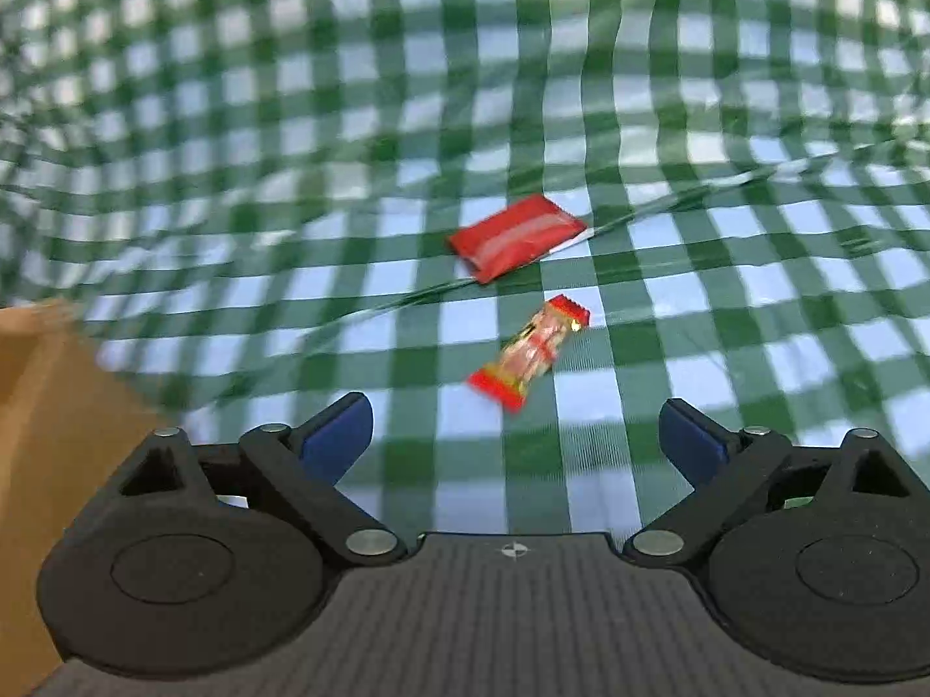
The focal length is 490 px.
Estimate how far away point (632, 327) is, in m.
0.263
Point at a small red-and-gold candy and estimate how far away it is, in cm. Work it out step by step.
Pixel: (531, 352)
Edges: (489, 398), (581, 306)
Span in the image = sqrt((581 - 489)^2 + (398 - 306)^2) = 130 px
Physical span ≈ 7.2 cm
Distance from the camera = focal length * physical span / span in the image = 490 * 7.2 / 130 = 27.1 cm
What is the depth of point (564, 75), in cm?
36.8
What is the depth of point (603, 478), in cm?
20.7
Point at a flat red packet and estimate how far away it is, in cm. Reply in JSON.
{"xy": [518, 238], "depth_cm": 31.1}
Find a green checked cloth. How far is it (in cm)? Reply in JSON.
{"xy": [781, 111], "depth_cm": 37.0}
